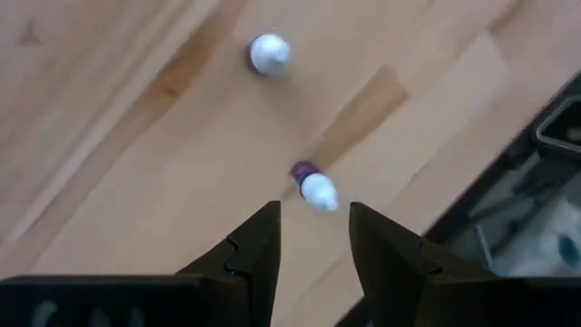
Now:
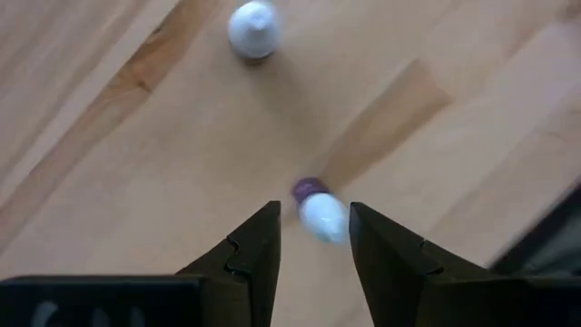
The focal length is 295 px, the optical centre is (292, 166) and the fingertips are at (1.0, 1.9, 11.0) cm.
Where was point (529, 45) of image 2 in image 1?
[467, 52]
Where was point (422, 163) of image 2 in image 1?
[388, 145]
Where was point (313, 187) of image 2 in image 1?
[308, 169]
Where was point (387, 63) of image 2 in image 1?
[362, 68]
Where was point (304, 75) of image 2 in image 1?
[300, 82]
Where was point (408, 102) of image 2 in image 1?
[378, 98]
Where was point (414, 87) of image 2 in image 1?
[382, 87]
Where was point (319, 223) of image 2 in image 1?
[316, 197]
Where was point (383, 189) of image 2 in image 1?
[360, 167]
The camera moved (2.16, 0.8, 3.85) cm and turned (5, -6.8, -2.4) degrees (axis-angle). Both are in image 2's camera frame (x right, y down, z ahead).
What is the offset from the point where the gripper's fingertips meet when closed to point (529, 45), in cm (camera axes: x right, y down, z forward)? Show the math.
Match in image 1: (467, 52)
Lens distortion: small
With the camera's turn undone = (467, 52) rotated by (-5, 6.8, 2.4) degrees = (516, 81)
Parallax in y = 81 - 45 = 36 px
Pixels from centre = 81 - 166 = -85 px
Depth = (focal length * move down - pixels from centre * move ahead) / parallax = (295 * 0.8 - (-85) * 3.85) / 36 = (236 - (-327.25)) / 36 = 563.25 / 36 = 15.6 cm
Right of the camera ≈ 12.7 cm
Down from the camera ≈ -6.4 cm
Offset = (right, down, depth) - fingertips = (12.7, -6.4, 15.6) - (1.0, 1.9, 11.0) = (11.7, -8.3, 4.6) cm
If I closed now, would that point be between the fingertips? no
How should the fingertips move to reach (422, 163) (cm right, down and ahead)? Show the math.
Match in image 1: (388, 145)
Lens distortion: small
With the camera's turn undone = (388, 145) rotated by (-5, 6.8, 2.4) degrees = (429, 175)
Parallax in y = 175 - 163 = 12 px
Pixels from centre = 175 - 166 = 9 px
Depth = (focal length * move down - pixels from centre * move ahead) / parallax = (295 * 0.8 - 9 * 3.85) / 12 = (236 - 34.65) / 12 = 201.35 / 12 = 16.8 cm
Right of the camera = (x - centre x) * depth / focal length = (422 - 292) * 16.8 / 295 = 7.4 cm
Down from the camera = (y - centre y) * depth / focal length = (163 - 166) * 16.8 / 295 = -0.2 cm
Offset = (right, down, depth) - fingertips = (7.4, -0.2, 16.8) - (1.0, 1.9, 11.0) = (6.4, -2.1, 5.8) cm
If I closed now, would that point be between the fingertips? no
